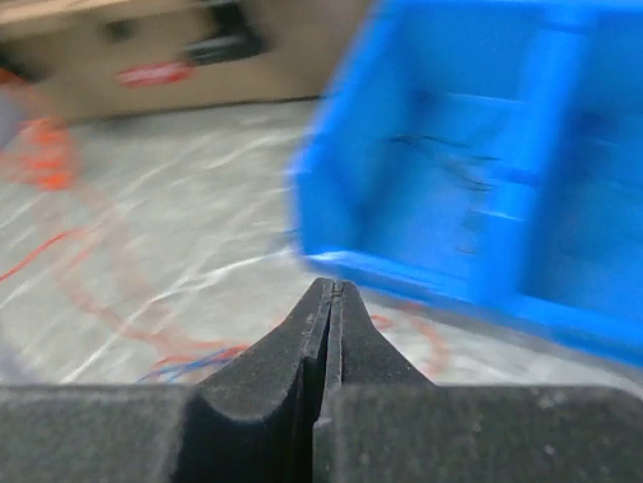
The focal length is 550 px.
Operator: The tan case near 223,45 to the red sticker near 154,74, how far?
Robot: 18.3 centimeters
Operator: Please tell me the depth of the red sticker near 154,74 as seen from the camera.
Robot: 58.2 centimeters
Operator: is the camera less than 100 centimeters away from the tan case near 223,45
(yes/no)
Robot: yes
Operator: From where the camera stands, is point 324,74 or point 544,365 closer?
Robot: point 544,365
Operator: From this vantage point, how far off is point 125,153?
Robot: 63.9 centimeters
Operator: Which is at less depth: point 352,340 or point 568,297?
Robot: point 352,340
